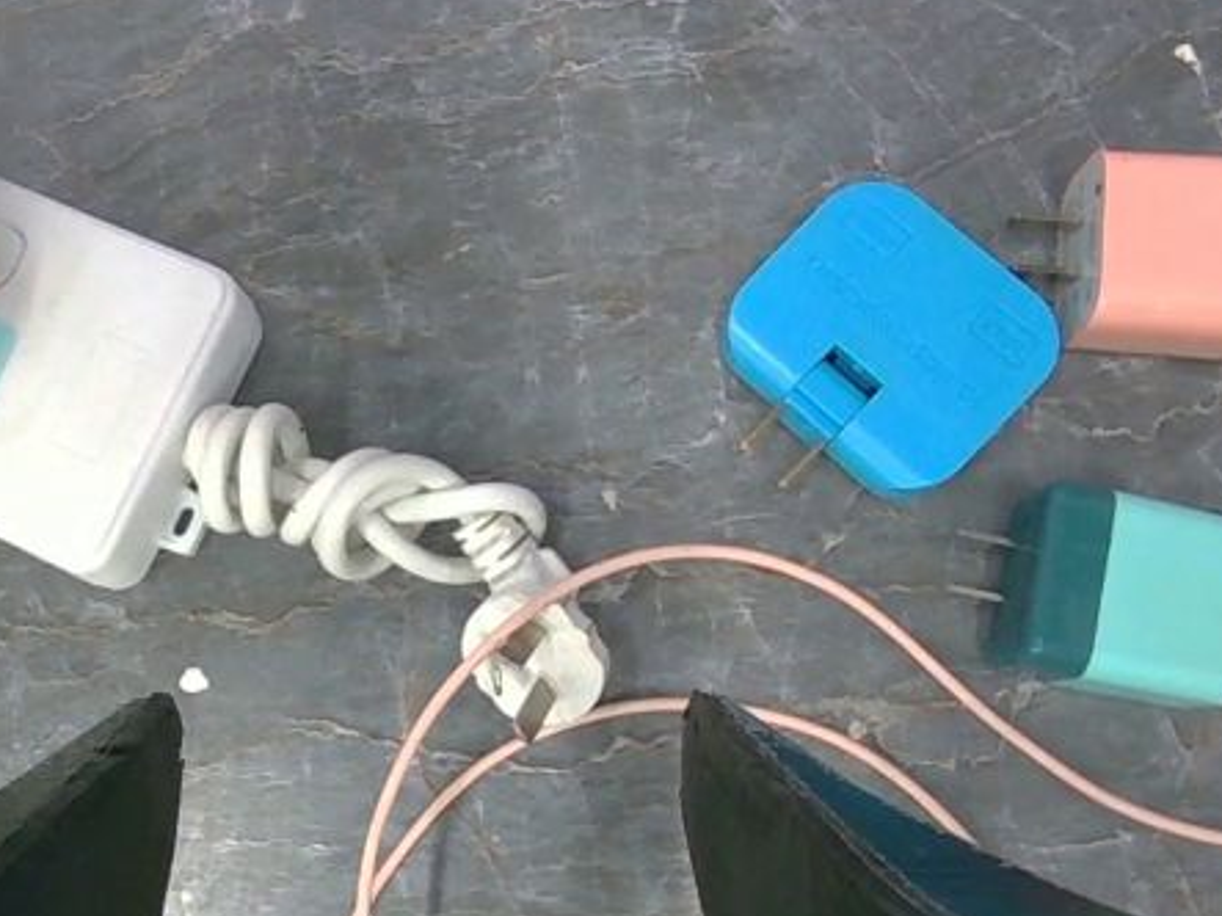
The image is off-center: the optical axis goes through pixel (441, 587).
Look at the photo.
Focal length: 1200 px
> Determine the vector, in mm, from the camera's origin to the blue plug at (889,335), with components along x right, y down, z forward.
[102, -57, 270]
